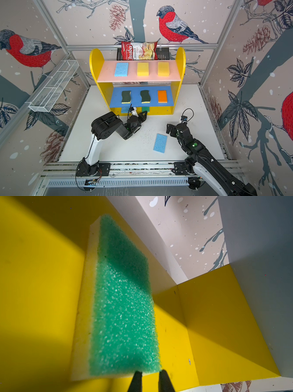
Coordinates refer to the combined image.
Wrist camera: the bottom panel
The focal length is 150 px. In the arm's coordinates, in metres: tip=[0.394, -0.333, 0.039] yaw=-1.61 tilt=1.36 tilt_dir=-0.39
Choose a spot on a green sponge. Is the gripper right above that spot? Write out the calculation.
Green sponge: at (125, 311)
Spot straight below the gripper: (118, 382)
Gap right in the picture ≈ -0.022 m, after correcting for the viewing angle (in raw pixels, the point is right of the landing spot)
Gap up in the picture ≈ 0.035 m
Picture right, in the arm's axes = (cos(yaw), sin(yaw)) = (cos(-1.61), sin(-1.61)) = (-0.039, -0.999)
Picture up, in the arm's axes = (-sin(yaw), cos(yaw)) = (0.999, -0.039)
Move = gap right × picture right + gap up × picture up = -0.022 × (-0.039, -0.999) + 0.035 × (0.999, -0.039) = (0.036, 0.021) m
Target = tip + move = (0.394, -0.333) + (0.036, 0.021) = (0.430, -0.312) m
Length of the move = √(0.036² + 0.021²) = 0.042 m
Lined up (within 0.02 m)? 0.042 ≥ 0.02, so no
